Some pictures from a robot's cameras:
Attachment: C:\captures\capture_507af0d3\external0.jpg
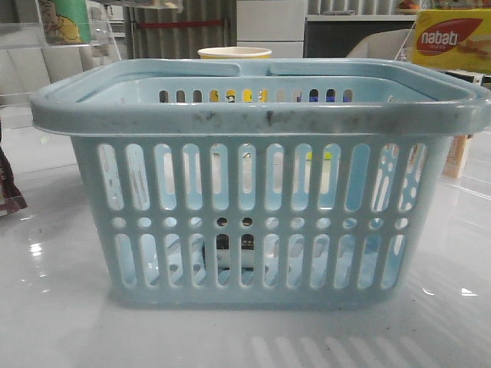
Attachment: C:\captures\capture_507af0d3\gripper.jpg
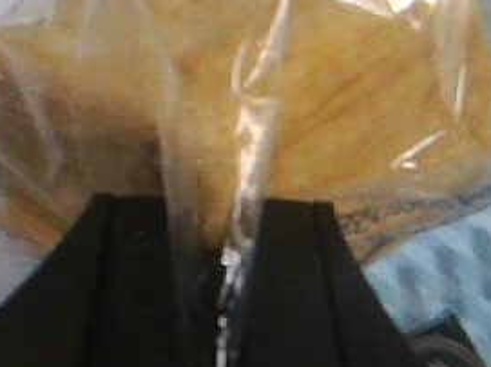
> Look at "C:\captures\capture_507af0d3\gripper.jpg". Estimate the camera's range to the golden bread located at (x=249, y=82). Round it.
12 cm
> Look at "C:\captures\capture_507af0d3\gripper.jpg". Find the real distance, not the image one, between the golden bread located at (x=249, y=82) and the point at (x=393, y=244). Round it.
4 cm
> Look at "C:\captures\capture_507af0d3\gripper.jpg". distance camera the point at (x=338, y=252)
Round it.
11 cm
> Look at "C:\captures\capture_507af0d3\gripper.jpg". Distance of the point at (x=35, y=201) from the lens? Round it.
15 cm
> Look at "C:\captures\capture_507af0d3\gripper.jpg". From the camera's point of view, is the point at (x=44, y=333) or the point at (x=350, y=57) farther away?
The point at (x=350, y=57)
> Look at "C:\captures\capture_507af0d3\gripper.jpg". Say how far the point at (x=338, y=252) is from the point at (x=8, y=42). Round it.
7 cm
